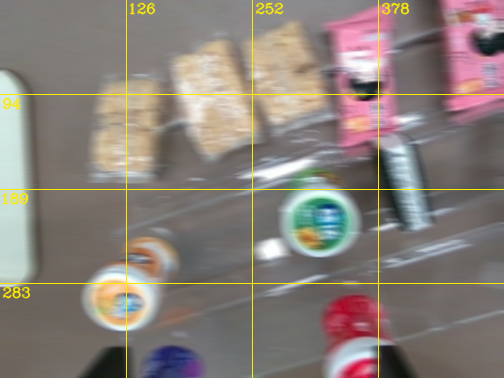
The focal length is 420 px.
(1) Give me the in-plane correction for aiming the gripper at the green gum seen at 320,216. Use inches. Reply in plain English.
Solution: The offset is 1.5 inches right and 1.0 inches up.
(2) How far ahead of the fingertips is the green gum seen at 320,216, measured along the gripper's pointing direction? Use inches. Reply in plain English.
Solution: That'd be 6.5 inches.
